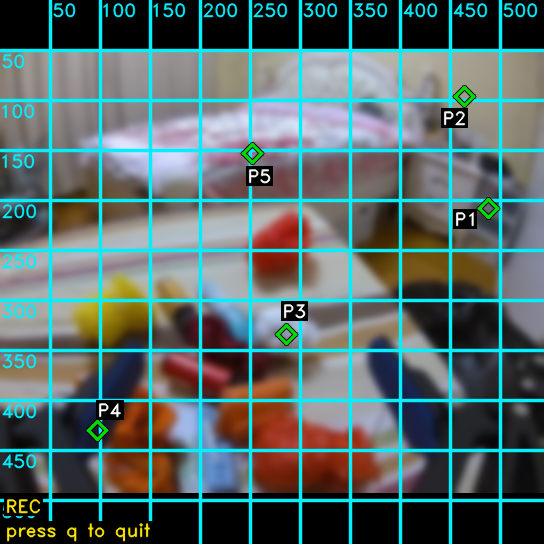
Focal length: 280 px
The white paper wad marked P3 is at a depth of 20.0 centimeters.
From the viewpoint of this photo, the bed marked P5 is 80.8 centimeters away.
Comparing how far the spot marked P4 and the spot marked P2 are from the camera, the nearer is the spot marked P4.
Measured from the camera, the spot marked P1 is 134.2 centimeters away.
